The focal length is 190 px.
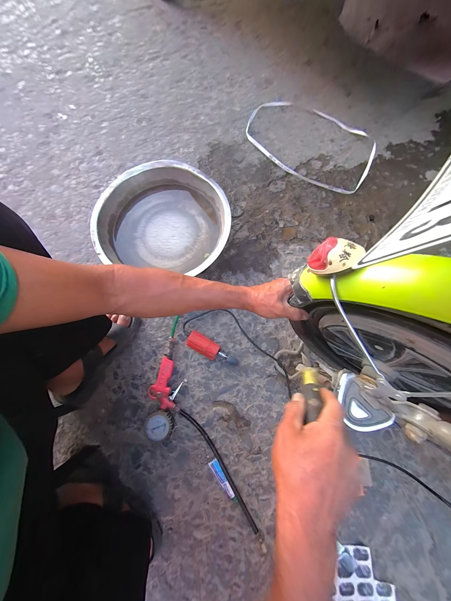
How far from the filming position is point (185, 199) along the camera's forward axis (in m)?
0.614

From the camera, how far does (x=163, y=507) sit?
0.462 metres

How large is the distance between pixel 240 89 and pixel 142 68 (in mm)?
446

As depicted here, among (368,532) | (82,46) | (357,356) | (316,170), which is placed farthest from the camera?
(82,46)

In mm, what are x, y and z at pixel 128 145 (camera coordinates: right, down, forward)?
(-365, -580, 719)

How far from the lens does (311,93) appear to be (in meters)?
0.801

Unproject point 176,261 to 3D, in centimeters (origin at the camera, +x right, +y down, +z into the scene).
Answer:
(-14.8, -12.0, 58.2)

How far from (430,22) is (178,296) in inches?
33.20

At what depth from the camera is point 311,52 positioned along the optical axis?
2.792ft

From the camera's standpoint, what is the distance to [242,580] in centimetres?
42.7

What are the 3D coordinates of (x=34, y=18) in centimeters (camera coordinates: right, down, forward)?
(-93.6, -138.3, 93.8)

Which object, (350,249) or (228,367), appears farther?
(228,367)

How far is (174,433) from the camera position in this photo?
1.629ft

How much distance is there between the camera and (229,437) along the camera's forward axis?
0.492m

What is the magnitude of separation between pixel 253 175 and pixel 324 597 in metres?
0.868

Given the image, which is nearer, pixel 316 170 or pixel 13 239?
pixel 13 239

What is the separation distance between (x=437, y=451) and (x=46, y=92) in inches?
70.59

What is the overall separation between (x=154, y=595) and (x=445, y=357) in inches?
29.31

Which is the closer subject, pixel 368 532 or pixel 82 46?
pixel 368 532

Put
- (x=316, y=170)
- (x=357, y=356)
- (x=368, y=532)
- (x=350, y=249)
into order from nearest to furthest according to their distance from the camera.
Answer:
(x=350, y=249)
(x=357, y=356)
(x=368, y=532)
(x=316, y=170)

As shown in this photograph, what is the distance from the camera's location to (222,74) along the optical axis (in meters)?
0.814

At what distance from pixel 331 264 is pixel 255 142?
2.482 ft

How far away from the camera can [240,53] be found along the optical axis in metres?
0.850
